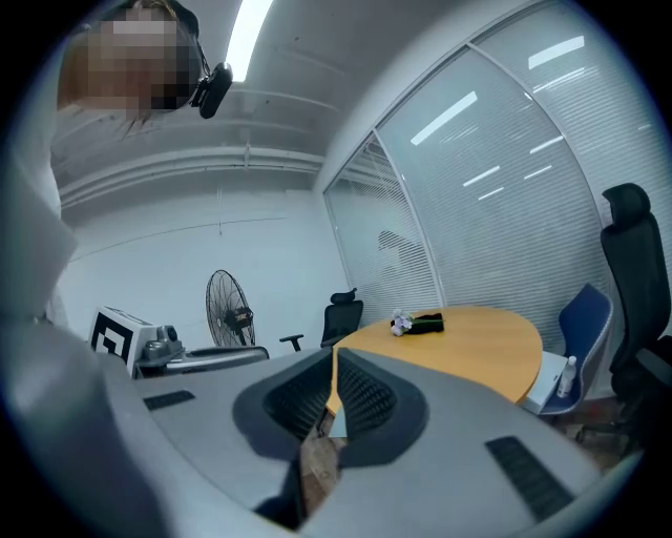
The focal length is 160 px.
From the camera's point of view, is the surface at x=352, y=195 more than 300 centimetres away? (Y/N)
Answer: N
what's the gap in depth from the surface at x=319, y=335 to the surface at x=327, y=200
Answer: ~34 centimetres
From this vantage point, how far off is the surface at x=298, y=213?
Answer: ~212 centimetres
Camera-wise, the surface at x=391, y=351 or the surface at x=339, y=285, which is closer?
Answer: The surface at x=391, y=351
